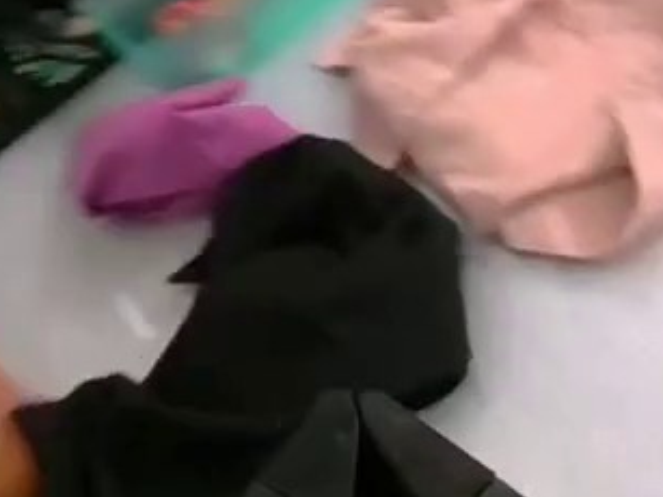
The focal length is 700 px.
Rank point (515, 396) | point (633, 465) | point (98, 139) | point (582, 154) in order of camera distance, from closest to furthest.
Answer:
point (633, 465) → point (515, 396) → point (582, 154) → point (98, 139)

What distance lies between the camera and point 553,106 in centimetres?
37.4

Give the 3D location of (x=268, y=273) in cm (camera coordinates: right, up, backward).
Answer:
(-2.9, -1.2, -31.8)

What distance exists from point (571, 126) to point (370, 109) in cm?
11.2

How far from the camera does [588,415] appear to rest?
0.927 feet

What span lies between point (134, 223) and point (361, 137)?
17.8 centimetres

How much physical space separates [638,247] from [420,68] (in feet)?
0.499

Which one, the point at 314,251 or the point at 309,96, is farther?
the point at 309,96

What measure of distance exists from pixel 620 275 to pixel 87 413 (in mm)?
263

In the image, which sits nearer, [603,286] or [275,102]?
[603,286]

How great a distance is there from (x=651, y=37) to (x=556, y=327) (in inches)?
7.14

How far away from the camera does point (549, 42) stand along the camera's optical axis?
1.316 ft

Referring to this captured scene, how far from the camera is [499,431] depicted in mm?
292

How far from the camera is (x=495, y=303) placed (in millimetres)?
333

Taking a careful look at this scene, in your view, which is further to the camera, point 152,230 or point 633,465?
point 152,230

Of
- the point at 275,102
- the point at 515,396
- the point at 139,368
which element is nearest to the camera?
the point at 515,396

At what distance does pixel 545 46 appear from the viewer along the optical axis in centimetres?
39.9

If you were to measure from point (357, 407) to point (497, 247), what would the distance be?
26.8cm

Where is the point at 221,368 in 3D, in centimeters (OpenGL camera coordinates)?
(-4.9, -5.3, -30.5)

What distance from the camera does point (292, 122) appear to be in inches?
19.68

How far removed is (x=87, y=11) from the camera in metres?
0.629

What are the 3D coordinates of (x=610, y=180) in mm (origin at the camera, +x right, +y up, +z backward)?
(127, 31, -331)

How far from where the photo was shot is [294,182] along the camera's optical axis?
1.138 feet
